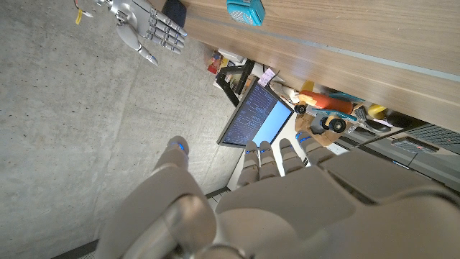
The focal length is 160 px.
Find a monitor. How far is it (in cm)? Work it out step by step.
Position in the image: (262, 114)
Edge pixels: (241, 147), (274, 93)
Apparent size = √((274 - 241)² + (147 - 93)²) = 63 px
Real size ≈ 35.4 cm
Distance from the camera = focal length · real size / apparent size = 160 · 35.4 / 63 = 89.9 cm
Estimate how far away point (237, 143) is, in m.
0.949
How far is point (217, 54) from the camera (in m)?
1.166
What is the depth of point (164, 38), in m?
0.511
